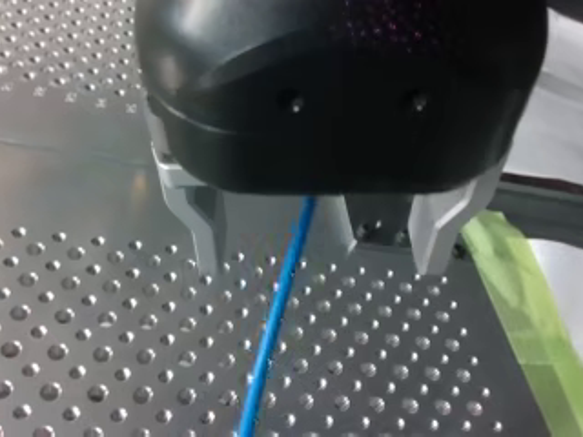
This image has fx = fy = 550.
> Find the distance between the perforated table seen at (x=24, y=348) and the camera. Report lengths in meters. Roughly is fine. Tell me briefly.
Roughly 0.25 meters.
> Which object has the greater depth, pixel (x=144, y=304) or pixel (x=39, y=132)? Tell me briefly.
Pixel (x=39, y=132) is further away.
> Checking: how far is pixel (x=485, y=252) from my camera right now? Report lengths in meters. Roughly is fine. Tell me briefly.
0.40 meters, roughly.
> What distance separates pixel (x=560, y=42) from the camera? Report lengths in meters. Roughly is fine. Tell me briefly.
Its depth is about 0.77 meters.
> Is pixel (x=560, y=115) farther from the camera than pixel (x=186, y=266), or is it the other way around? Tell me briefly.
I think pixel (x=560, y=115).
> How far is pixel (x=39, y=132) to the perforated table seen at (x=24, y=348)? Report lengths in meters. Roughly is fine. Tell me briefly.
They're about 0.15 meters apart.
